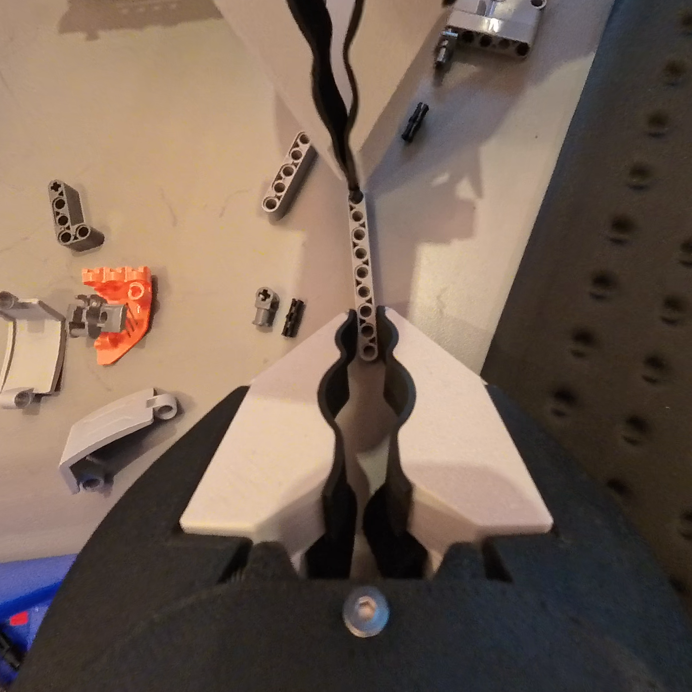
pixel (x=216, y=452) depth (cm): 7.8
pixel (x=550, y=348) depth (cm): 12.4
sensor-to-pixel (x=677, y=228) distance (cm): 12.3
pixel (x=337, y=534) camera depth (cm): 14.2
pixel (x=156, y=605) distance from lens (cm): 5.4
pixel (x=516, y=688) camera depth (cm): 4.1
